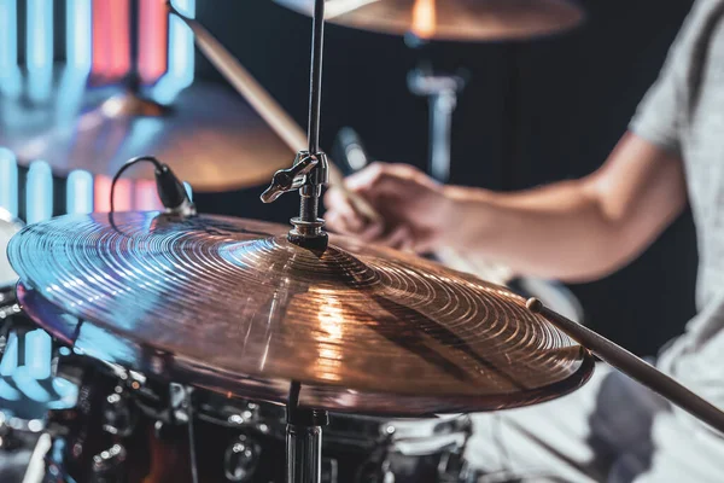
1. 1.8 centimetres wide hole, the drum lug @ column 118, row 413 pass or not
no
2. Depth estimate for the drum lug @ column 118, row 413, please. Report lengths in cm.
108.4 centimetres
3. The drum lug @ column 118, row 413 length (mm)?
45 millimetres
